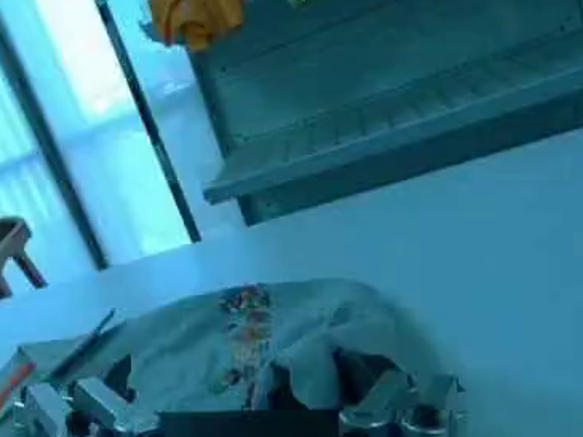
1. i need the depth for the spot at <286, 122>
about 151.1 cm
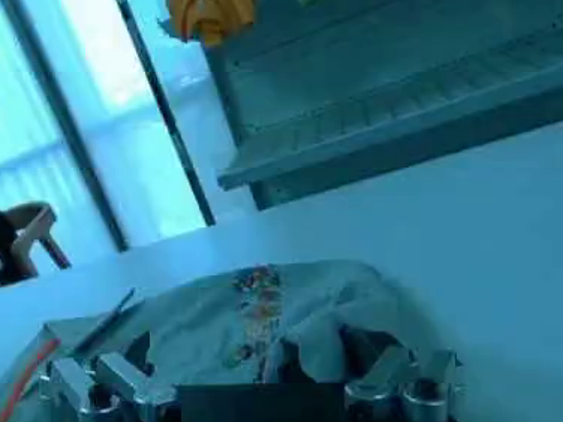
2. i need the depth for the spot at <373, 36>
about 144.0 cm
